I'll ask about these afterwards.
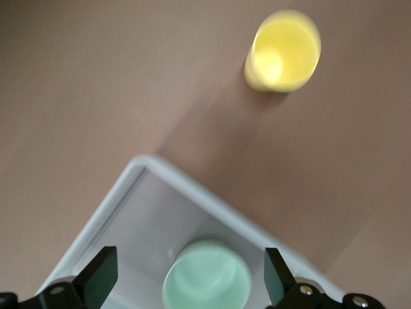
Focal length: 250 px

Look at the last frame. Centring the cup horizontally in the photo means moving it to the left.
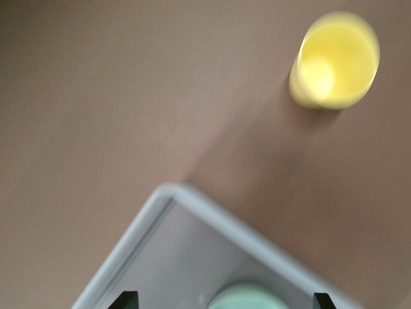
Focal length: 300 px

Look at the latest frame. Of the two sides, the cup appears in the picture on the right.
